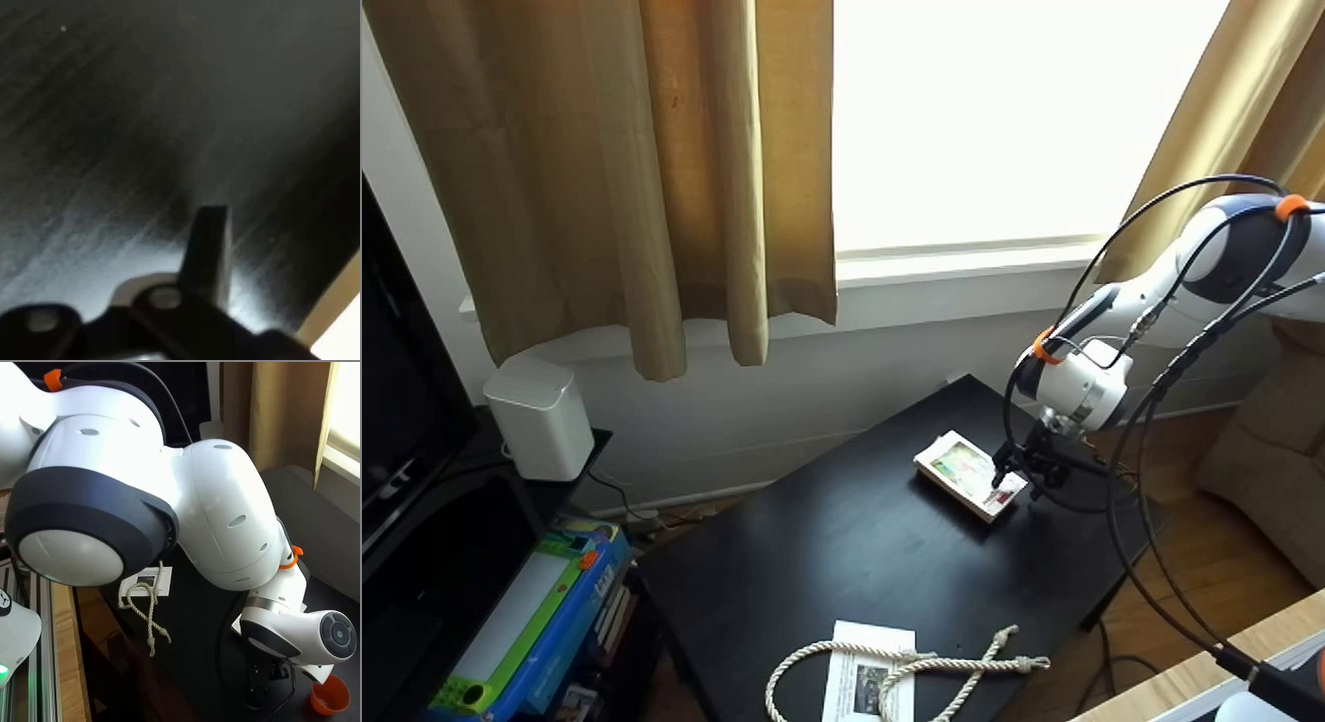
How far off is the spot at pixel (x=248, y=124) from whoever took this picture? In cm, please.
17.3 cm
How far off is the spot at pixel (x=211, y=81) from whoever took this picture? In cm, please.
16.9 cm
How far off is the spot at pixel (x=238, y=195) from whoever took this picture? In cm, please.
17.5 cm
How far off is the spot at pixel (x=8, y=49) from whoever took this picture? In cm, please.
15.8 cm
